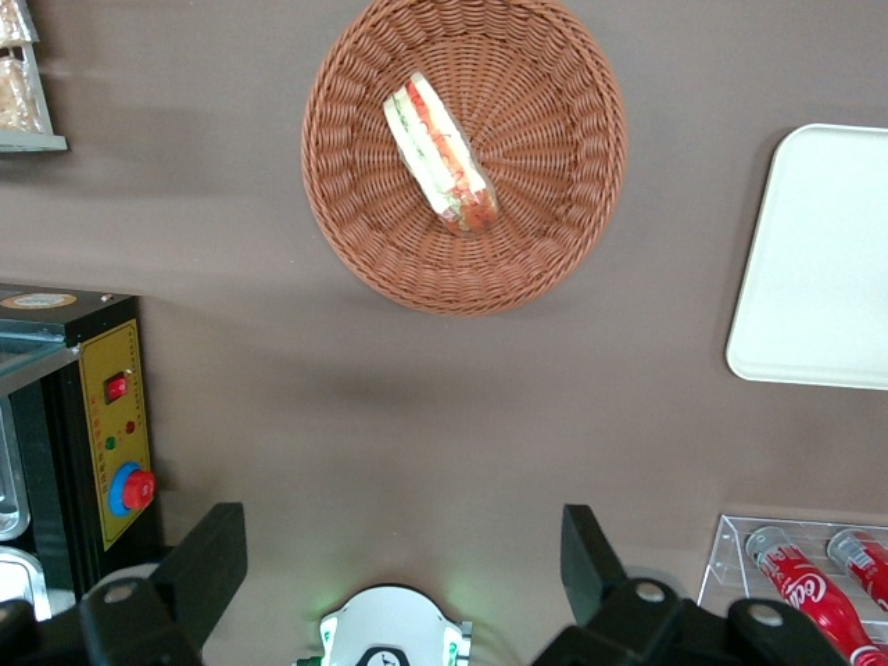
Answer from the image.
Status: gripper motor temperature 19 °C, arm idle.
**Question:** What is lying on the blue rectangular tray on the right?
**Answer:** Nothing; and the tray is white.

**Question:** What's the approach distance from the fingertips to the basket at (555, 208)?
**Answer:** 40.2 centimetres

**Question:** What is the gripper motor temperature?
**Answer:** 19 °C

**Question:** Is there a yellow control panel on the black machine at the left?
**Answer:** Yes, the black machine has a yellow control panel.

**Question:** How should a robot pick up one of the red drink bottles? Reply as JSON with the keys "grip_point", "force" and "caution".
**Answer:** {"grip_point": "around the middle of the body", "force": "firm but gentle", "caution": "avoid squeezing hard or shaking it"}

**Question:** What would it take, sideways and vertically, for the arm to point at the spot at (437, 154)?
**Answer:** 0.6 centimetres right / 15.6 centimetres up

